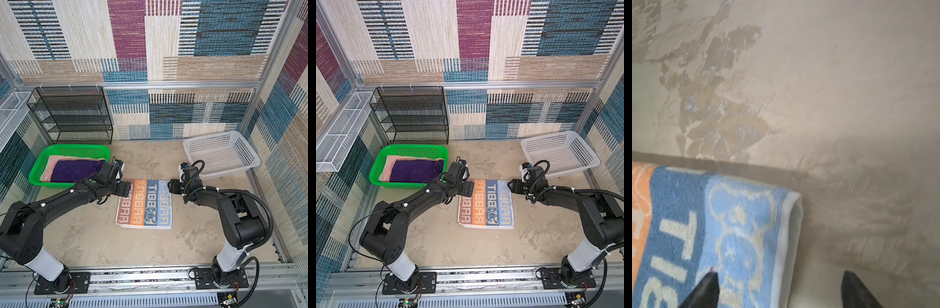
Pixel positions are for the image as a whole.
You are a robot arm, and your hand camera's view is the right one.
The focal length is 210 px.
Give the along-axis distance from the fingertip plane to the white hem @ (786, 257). 1.0 in
